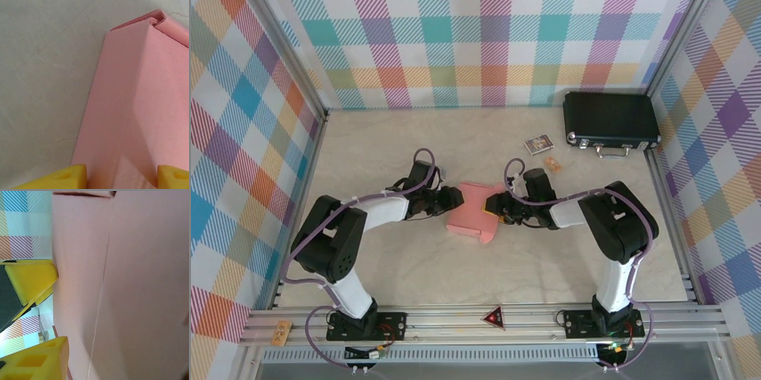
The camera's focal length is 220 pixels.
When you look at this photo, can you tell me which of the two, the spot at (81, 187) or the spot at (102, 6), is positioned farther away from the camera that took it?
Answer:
spot at (102, 6)
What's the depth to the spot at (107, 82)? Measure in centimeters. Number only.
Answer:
10.3
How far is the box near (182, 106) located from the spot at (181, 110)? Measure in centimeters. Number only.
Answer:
0.2
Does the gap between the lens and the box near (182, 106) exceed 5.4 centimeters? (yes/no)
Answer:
yes
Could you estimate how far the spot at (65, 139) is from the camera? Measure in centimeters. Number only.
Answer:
11.2
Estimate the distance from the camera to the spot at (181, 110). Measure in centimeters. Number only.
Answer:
10.2
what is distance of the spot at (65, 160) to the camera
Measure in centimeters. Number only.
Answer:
11.3
